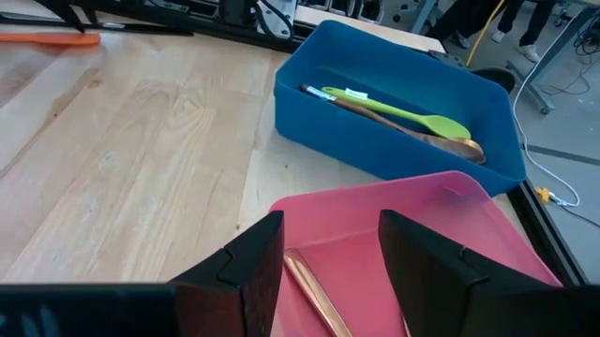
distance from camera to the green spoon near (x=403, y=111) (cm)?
It's roughly 39.5 centimetres from the lens.

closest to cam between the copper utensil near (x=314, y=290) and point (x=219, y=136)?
Should be the copper utensil near (x=314, y=290).

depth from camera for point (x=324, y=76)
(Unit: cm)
42.9 centimetres from the camera.

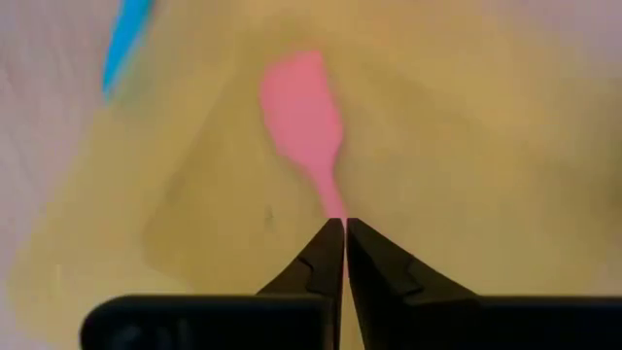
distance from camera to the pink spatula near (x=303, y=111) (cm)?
It's roughly 18.0 centimetres from the lens.

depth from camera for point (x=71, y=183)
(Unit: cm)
18.2 centimetres from the camera.

